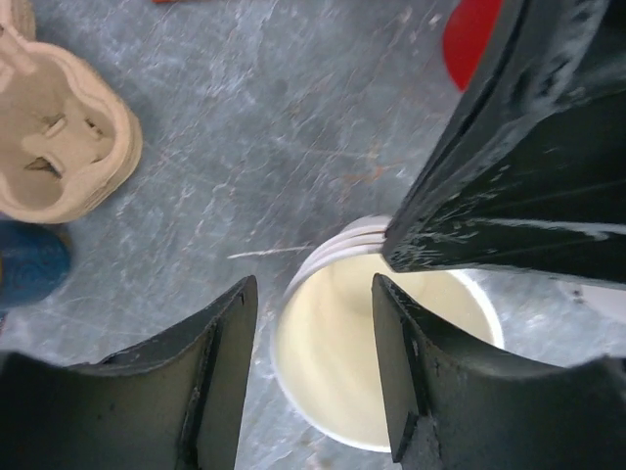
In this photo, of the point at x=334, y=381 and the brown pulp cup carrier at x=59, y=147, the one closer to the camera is the point at x=334, y=381.
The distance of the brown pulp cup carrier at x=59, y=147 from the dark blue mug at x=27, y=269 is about 97 mm.
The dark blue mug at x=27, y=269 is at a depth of 250 mm.
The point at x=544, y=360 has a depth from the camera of 311 mm.
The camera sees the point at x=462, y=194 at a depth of 98 mm.
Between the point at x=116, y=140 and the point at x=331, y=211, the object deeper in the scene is the point at x=331, y=211.
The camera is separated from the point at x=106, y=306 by 306 mm.
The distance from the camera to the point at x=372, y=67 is 311 mm.
